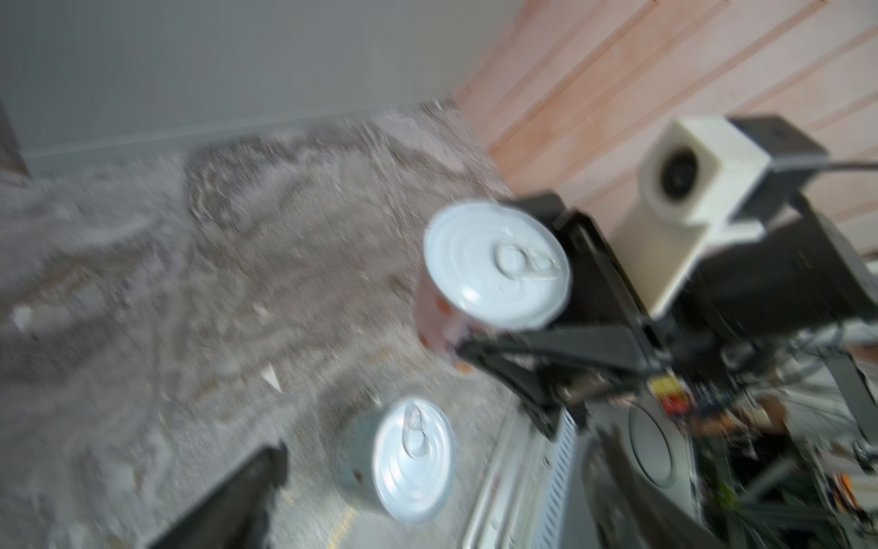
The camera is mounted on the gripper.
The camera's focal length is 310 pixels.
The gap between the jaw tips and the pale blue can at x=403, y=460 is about 13.8 cm.
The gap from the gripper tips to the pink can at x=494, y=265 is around 8.9 cm.
